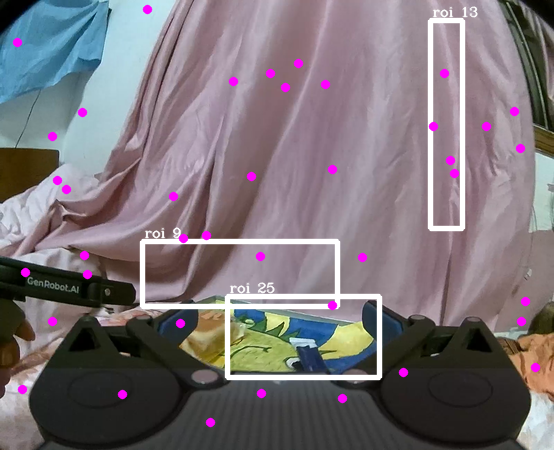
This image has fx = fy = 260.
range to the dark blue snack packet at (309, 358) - 35 cm
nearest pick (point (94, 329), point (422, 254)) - point (94, 329)
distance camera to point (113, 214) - 57 cm
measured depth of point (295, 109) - 58 cm
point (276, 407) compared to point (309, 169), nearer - point (276, 407)
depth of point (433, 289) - 52 cm
